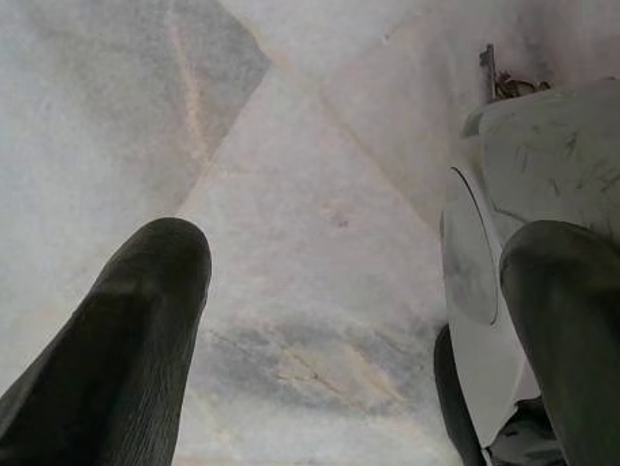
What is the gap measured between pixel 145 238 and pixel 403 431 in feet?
1.485

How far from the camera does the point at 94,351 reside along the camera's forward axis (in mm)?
62

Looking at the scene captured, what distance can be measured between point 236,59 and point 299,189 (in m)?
0.136

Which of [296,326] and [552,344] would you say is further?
[296,326]

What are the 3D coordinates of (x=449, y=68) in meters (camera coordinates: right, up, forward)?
(0.124, 0.146, 0.488)

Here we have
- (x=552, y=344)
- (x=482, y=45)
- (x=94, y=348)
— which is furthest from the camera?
(x=482, y=45)

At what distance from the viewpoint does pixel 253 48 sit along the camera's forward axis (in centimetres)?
51.3

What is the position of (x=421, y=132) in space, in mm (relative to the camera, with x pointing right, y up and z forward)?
(99, 89, 491)

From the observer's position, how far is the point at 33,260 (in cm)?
53.9

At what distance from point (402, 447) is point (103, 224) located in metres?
0.347

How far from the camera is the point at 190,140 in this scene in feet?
1.704

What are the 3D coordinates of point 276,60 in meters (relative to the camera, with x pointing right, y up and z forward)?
(-0.032, 0.159, 0.510)

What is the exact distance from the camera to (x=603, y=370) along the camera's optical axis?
2.75 inches

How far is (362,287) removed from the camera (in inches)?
19.69

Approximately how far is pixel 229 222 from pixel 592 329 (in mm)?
455

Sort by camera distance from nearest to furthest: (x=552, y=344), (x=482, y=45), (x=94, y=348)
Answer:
(x=94, y=348), (x=552, y=344), (x=482, y=45)

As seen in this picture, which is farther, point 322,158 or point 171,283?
point 322,158

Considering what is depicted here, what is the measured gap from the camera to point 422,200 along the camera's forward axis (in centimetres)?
49.2

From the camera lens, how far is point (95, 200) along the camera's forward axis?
0.531 m

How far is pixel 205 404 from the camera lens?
518mm

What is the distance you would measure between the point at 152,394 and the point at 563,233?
7.2 cm

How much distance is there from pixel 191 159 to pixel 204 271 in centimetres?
43.5

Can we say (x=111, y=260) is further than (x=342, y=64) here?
No
